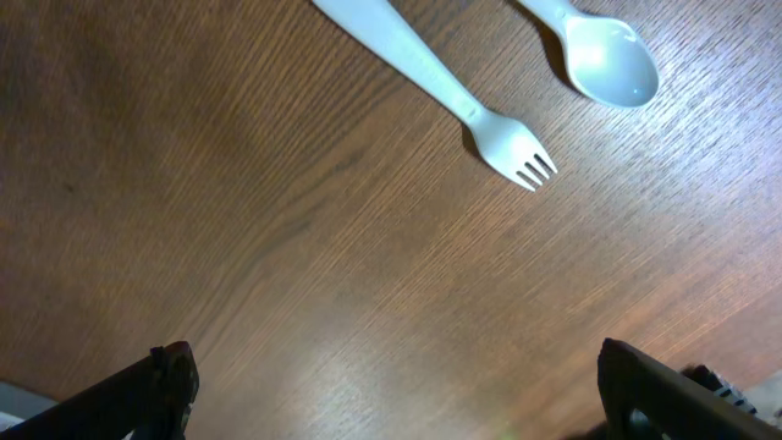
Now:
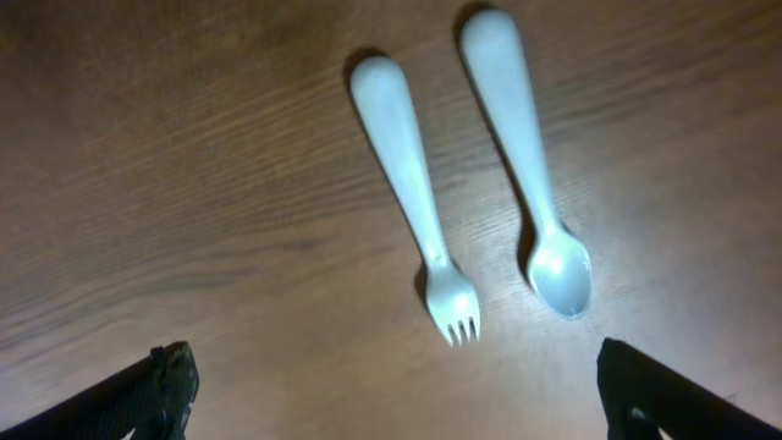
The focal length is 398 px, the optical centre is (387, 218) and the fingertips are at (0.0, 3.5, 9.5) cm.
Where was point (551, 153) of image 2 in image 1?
out of view
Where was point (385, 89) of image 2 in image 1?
out of view
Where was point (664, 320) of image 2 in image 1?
[778, 56]
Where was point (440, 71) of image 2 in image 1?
out of view
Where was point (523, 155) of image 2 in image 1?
out of view
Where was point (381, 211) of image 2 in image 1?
[398, 95]
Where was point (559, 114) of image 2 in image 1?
out of view
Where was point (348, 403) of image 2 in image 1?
[466, 286]
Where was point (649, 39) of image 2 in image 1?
out of view
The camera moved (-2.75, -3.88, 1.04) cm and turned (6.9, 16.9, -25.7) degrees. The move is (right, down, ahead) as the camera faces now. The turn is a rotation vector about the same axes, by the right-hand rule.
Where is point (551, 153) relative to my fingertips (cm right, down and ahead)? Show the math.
Same point in image 1: out of view, so can't triangulate
Depth by eye ~ 18.9 cm
Right of the camera = (x - centre x) * depth / focal length = (551 - 387) * 18.9 / 398 = 7.8 cm
Down from the camera = (y - centre y) * depth / focal length = (153 - 218) * 18.9 / 398 = -3.1 cm
From the fingertips = (right, down, depth) - fingertips = (7.8, -3.1, 18.9) - (0.0, 3.5, 9.5) = (7.8, -6.6, 9.4) cm
Between the fingers? no
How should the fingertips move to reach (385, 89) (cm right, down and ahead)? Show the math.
Same point in image 1: out of view, so can't triangulate
Depth by eye ~ 16.2 cm
Right of the camera = (x - centre x) * depth / focal length = (385 - 387) * 16.2 / 398 = -0.1 cm
Down from the camera = (y - centre y) * depth / focal length = (89 - 218) * 16.2 / 398 = -5.3 cm
From the fingertips = (right, down, depth) - fingertips = (-0.1, -5.3, 16.2) - (0.0, 3.5, 9.5) = (-0.1, -8.8, 6.7) cm
Between the fingers? no
